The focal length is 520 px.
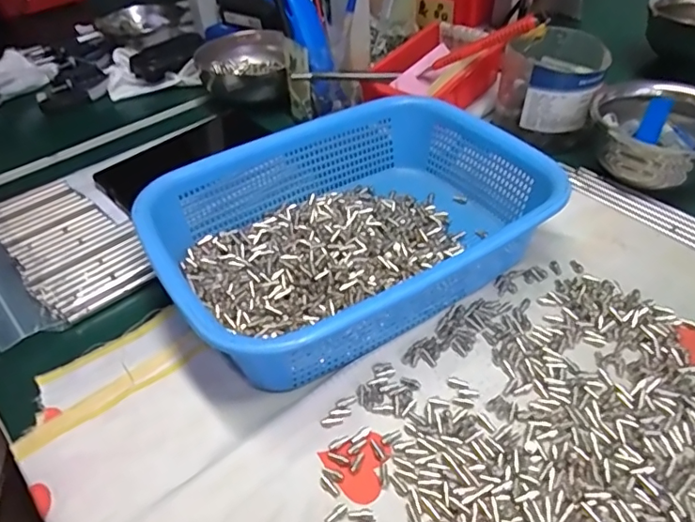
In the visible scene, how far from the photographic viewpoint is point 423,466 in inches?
11.64

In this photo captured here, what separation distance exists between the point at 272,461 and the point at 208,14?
0.687 m

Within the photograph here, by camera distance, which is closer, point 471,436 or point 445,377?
point 471,436

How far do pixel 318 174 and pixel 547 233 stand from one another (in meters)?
0.203

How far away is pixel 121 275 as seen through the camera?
0.408 metres

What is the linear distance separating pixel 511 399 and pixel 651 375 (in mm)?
92

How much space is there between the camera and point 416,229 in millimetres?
435

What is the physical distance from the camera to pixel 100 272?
1.350ft

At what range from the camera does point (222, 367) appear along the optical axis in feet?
1.152

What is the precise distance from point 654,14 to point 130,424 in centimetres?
70.9

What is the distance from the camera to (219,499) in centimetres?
28.6

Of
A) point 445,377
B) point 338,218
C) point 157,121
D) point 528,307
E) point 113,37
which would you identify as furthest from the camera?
point 113,37

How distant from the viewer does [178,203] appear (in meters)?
0.408

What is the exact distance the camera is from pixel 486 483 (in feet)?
0.936

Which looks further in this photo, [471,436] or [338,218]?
[338,218]

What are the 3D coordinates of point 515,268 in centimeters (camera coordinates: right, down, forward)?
(13.0, 0.6, 40.5)

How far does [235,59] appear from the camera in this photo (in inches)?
25.37

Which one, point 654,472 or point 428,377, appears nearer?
point 654,472

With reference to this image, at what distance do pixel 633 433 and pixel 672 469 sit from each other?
0.025 meters

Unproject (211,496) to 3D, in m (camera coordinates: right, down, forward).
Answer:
(-0.075, 0.129, 0.287)

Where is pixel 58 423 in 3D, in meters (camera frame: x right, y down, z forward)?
(-0.180, 0.102, 0.326)

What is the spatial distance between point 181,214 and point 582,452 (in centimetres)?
32.4

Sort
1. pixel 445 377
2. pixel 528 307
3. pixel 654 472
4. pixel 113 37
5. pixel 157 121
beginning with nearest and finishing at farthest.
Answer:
pixel 654 472 < pixel 445 377 < pixel 528 307 < pixel 157 121 < pixel 113 37
